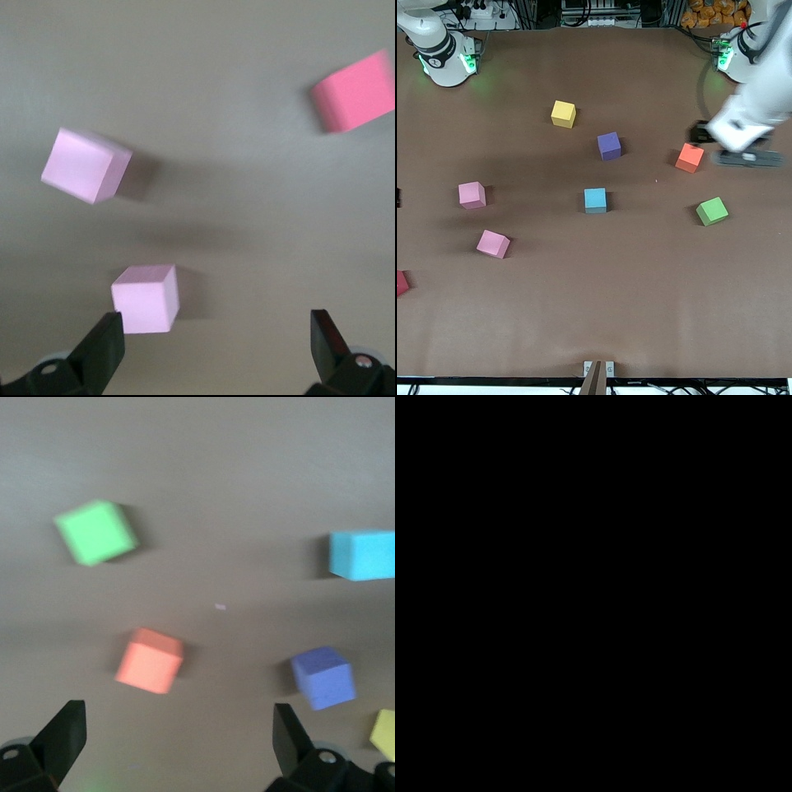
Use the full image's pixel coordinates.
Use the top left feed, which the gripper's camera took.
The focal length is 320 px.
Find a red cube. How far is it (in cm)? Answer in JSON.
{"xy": [357, 91], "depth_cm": 32.4}
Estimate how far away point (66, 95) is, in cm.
39.0
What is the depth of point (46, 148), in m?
0.402
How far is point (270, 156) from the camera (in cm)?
39.7
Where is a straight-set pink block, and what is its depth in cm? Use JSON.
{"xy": [146, 298], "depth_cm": 36.0}
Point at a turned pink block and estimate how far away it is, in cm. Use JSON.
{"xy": [85, 164], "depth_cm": 35.0}
